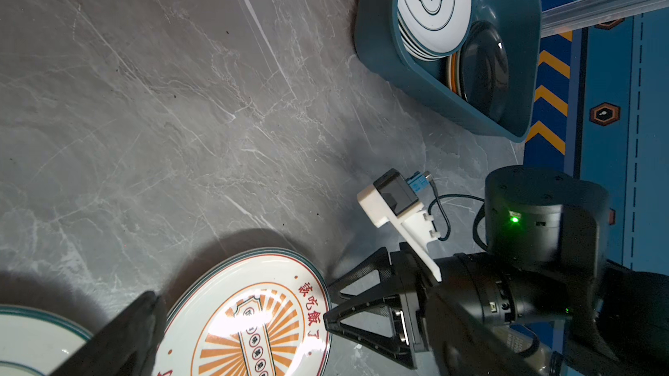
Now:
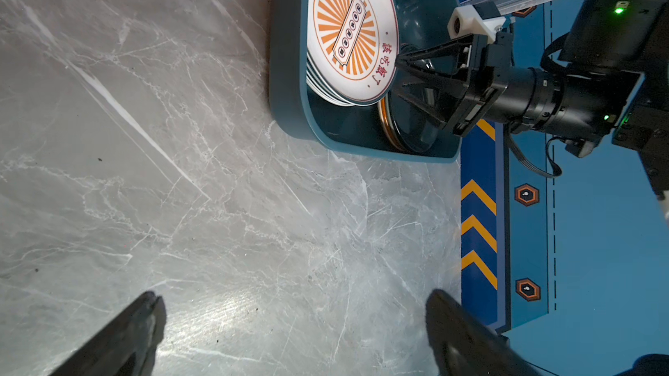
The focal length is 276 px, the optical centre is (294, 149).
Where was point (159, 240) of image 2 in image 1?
[255, 114]
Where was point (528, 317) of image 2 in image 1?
hidden
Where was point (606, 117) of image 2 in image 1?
moved
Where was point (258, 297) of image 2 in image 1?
[320, 204]
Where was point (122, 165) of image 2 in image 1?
[240, 42]
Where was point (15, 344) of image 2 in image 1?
[152, 146]
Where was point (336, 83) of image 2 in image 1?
[415, 30]
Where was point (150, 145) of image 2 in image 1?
[261, 35]
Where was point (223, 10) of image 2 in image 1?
out of view
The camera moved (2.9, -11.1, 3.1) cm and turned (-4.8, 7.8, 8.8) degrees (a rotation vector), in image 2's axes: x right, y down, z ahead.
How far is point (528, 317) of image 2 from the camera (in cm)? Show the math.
In image 1: hidden, so can't triangulate
Depth by eye: about 61.2 cm
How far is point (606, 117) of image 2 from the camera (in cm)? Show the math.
In image 1: it moved, so can't triangulate
Depth by eye: about 25.7 cm
